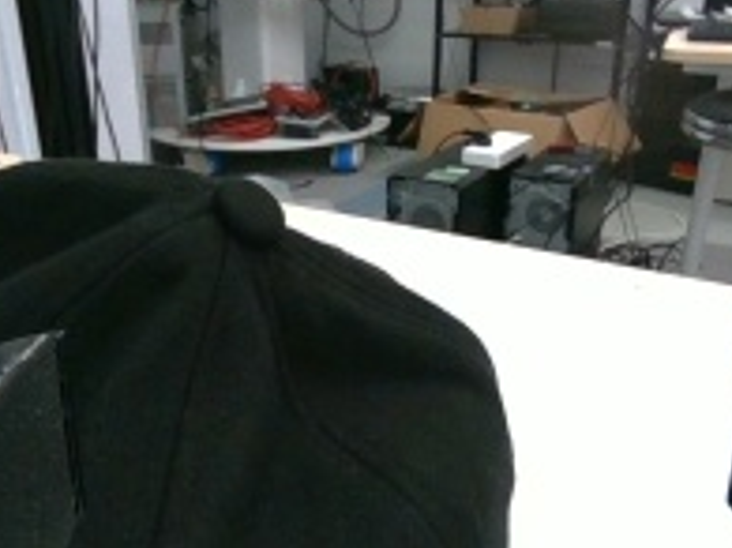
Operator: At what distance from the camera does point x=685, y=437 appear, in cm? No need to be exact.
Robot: 32 cm from the camera.
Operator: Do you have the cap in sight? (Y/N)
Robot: Y.
